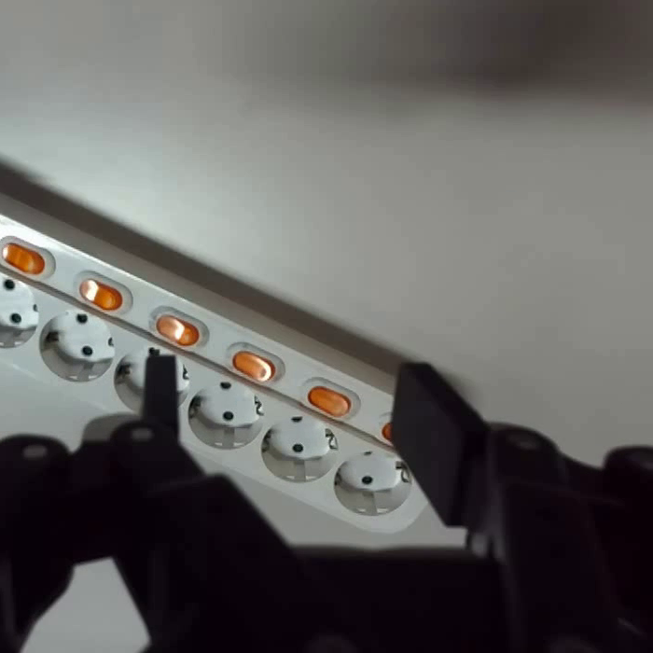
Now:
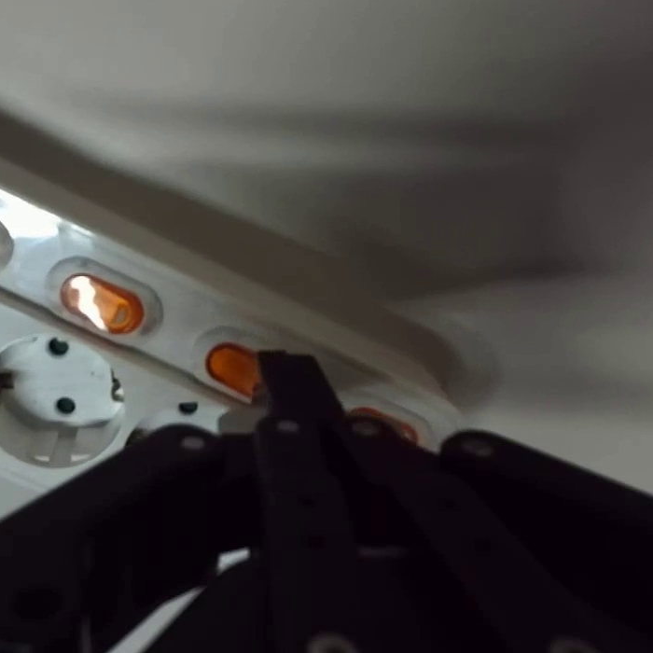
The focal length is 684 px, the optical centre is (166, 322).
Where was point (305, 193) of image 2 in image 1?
[364, 299]
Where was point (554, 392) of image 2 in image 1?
[519, 412]
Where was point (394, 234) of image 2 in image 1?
[416, 322]
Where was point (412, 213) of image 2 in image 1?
[426, 310]
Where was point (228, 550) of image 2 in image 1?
on the gripper
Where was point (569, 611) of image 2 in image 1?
on the gripper
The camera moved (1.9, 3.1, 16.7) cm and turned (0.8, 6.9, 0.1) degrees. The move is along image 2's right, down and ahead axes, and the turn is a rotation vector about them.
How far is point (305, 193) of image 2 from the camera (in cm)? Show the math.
In image 1: (364, 299)
Lens distortion: small
With the camera's turn undone = (364, 299) rotated by (-0.8, -6.9, -0.1) degrees = (277, 309)
Parallax in y = 309 - 193 = 116 px
Pixels from centre = 309 - 322 = -13 px
Depth = (focal length · move down - pixels from centre · move ahead) / parallax = (684 · 3.1 - (-13) · 16.7) / 116 = (2120.4 - (-217.1)) / 116 = 2337.5 / 116 = 20.2 cm
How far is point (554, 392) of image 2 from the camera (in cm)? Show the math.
In image 1: (519, 412)
Lens distortion: small
With the camera's turn undone = (519, 412) rotated by (-0.8, -6.9, -0.1) degrees = (421, 416)
Parallax in x = 421 - 554 = -133 px
Pixels from centre = 421 - 166 = 255 px
Depth = (focal length · move right - pixels from centre · move ahead) / parallax = (684 · 1.9 - 255 · 16.7) / (-133) = (1299.6 - 4258.5) / (-133) = -2958.9 / (-133) = 22.2 cm
